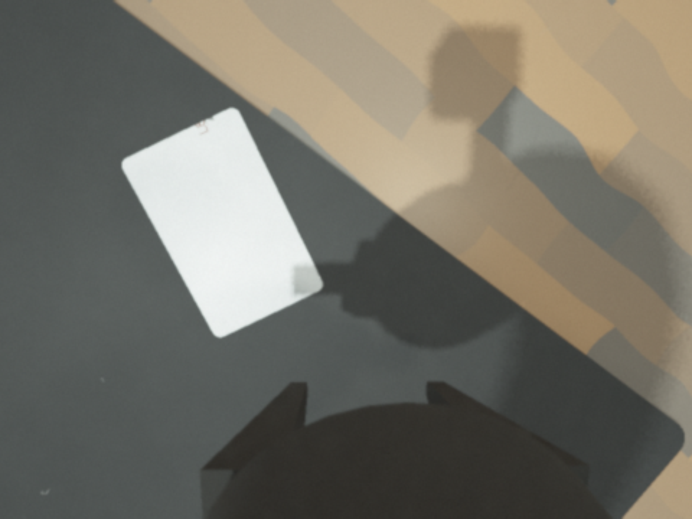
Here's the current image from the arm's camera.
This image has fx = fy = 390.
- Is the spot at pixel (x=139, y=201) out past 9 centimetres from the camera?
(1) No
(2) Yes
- (2) Yes
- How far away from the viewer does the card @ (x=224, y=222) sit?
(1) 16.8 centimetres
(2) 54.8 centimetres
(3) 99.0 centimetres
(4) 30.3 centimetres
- (1) 16.8 centimetres
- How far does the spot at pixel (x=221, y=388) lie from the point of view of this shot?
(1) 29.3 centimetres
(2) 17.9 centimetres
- (2) 17.9 centimetres
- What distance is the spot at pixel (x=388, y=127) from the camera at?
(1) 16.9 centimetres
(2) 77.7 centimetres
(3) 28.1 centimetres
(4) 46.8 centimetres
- (1) 16.9 centimetres
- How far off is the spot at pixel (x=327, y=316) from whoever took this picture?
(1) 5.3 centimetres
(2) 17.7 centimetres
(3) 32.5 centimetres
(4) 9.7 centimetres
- (2) 17.7 centimetres
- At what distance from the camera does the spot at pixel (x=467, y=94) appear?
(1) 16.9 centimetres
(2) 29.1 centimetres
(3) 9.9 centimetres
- (1) 16.9 centimetres
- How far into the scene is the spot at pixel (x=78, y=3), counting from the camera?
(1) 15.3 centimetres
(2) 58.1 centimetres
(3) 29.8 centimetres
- (1) 15.3 centimetres
